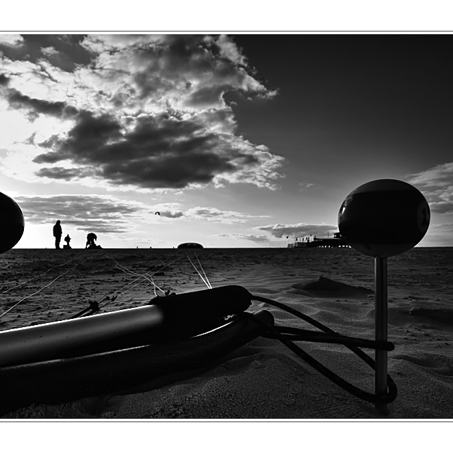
The metal pole at pixel (380, 326) and the black sphere on post at pixel (383, 239) sit about 6 cm from each other.
The black sphere on post at pixel (383, 239) lies at roughly 27 cm from the camera.
Measured from the camera, the rope at pixel (319, 366) is 31 cm away.
